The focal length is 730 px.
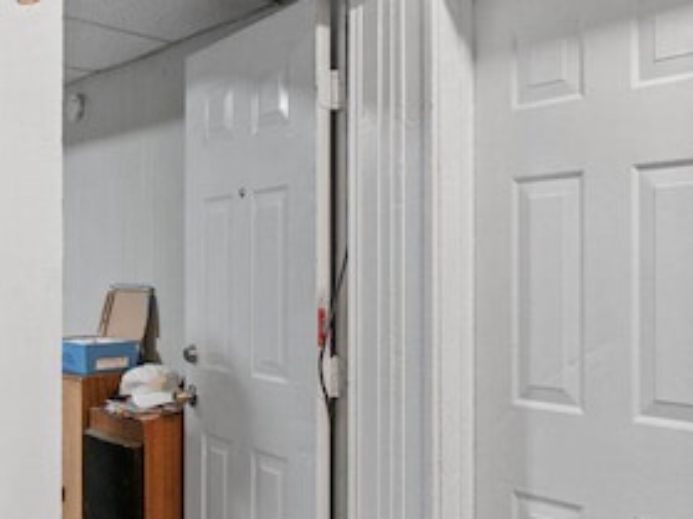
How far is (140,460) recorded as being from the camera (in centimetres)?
239

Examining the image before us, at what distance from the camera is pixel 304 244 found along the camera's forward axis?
1890mm

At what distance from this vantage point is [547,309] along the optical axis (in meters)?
1.55

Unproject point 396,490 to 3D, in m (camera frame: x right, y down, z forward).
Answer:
(0.12, 0.54, 1.66)

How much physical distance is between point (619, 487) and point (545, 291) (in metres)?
0.44

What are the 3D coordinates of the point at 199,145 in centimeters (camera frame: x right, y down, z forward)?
(-44, -35, 238)

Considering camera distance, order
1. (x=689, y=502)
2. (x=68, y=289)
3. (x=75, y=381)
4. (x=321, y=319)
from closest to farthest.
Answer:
1. (x=689, y=502)
2. (x=321, y=319)
3. (x=75, y=381)
4. (x=68, y=289)

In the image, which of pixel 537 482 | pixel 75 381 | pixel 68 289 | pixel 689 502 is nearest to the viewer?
pixel 689 502

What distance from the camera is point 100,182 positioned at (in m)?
3.35

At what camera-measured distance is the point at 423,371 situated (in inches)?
64.1

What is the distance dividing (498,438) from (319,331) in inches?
20.1

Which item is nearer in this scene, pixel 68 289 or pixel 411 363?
pixel 411 363

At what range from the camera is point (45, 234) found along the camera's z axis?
1.13 meters

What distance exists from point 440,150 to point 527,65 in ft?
0.88

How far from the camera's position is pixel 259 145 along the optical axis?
6.86ft

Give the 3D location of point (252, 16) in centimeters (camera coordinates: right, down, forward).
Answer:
(-29, -79, 249)

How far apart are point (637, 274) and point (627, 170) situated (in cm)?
21

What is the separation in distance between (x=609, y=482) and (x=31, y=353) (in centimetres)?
109

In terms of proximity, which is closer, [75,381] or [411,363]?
[411,363]

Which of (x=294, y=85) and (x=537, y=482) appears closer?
(x=537, y=482)

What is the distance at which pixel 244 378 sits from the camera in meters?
2.13

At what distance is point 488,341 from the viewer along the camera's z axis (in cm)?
166

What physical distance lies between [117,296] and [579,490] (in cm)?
227
